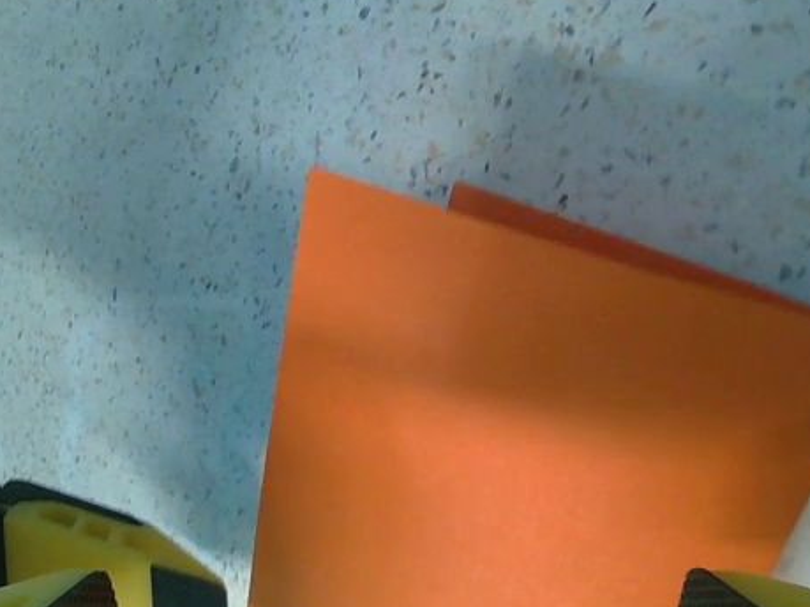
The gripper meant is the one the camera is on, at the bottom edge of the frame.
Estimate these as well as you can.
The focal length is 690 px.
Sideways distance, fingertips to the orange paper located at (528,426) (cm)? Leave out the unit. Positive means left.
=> -2.5
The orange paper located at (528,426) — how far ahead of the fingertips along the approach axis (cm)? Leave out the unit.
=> 4.1
